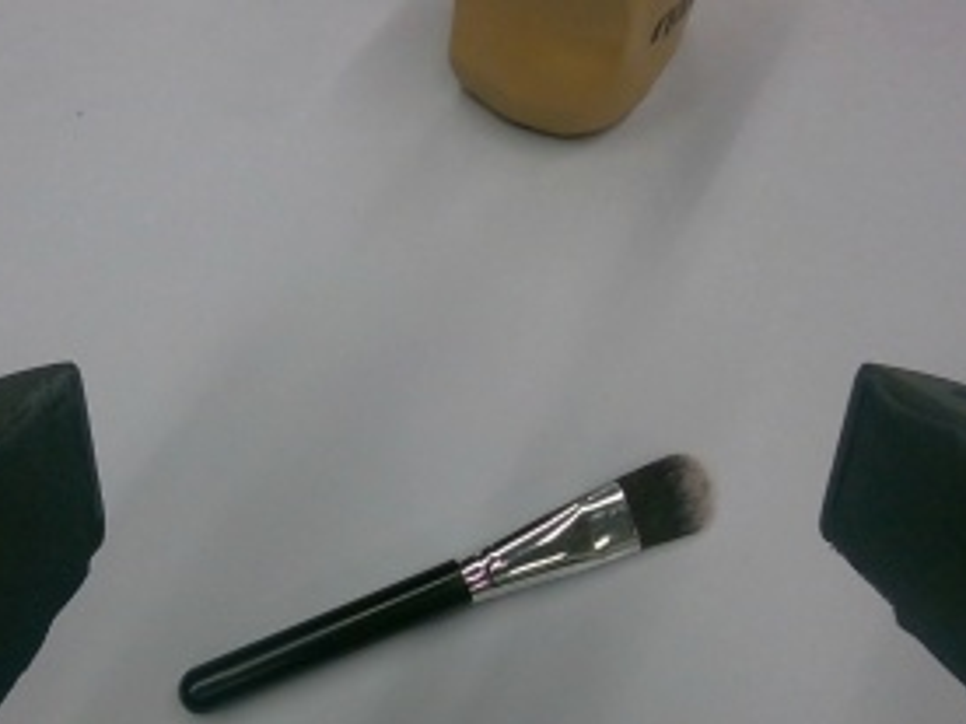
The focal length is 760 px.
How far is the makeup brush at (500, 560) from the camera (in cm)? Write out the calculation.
Real size ≈ 14.3 cm
Edge pixels: (183, 677), (709, 484)
Size in the image = sqrt((709 - 183)^2 + (677 - 484)^2) = 560 px
Distance from the camera = focal length * real size / size in the image = 760 * 14.3 / 560 = 19.4 cm
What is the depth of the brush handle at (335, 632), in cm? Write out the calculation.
Real size ≈ 7.4 cm
Edge pixels: (180, 697), (461, 581)
Size in the image = sqrt((461 - 180)^2 + (697 - 581)^2) = 304 px
Distance from the camera = focal length * real size / size in the image = 760 * 7.4 / 304 = 18.5 cm
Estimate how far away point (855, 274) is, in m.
0.227
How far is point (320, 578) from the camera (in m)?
0.204
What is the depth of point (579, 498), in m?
0.199
